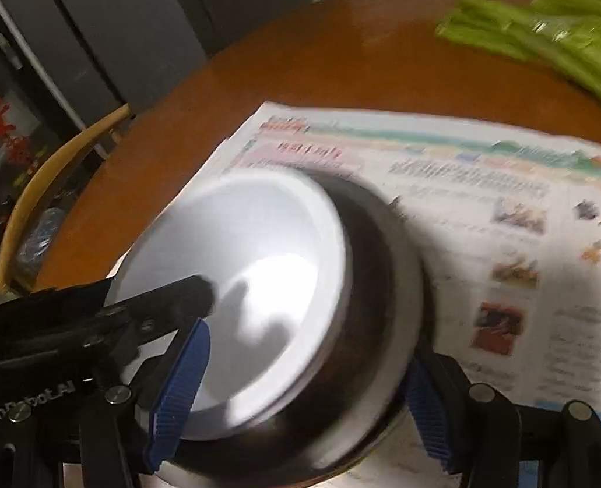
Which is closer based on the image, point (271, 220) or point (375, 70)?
point (271, 220)

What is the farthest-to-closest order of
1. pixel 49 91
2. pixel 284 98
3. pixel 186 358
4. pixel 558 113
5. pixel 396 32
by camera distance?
1. pixel 49 91
2. pixel 396 32
3. pixel 284 98
4. pixel 558 113
5. pixel 186 358

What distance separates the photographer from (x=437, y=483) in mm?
124

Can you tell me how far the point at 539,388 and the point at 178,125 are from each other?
0.431 m

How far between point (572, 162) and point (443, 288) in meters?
0.142

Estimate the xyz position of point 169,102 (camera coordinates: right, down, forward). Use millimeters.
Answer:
(-189, -201, 459)

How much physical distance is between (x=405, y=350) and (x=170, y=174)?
30.3cm

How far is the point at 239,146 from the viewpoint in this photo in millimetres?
324

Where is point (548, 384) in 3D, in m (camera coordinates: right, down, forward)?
(0.118, 0.068, 0.131)

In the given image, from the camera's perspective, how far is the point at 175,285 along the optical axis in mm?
140

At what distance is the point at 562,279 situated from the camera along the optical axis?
15.7cm

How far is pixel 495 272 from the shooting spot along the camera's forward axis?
0.573 feet

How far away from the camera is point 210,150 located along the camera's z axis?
339mm

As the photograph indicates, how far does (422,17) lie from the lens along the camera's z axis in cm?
40.4

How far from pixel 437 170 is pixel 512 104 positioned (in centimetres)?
11.1

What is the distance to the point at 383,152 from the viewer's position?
0.259m

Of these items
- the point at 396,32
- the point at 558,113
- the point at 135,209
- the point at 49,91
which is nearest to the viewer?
the point at 558,113

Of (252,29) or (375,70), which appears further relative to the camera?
(252,29)

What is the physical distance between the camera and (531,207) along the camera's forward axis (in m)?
0.188

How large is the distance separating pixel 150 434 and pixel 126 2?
102.0cm

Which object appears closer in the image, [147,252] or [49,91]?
[147,252]

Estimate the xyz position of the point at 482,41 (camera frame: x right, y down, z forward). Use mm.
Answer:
(199, -219, 306)

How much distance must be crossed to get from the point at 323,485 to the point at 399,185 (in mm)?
189
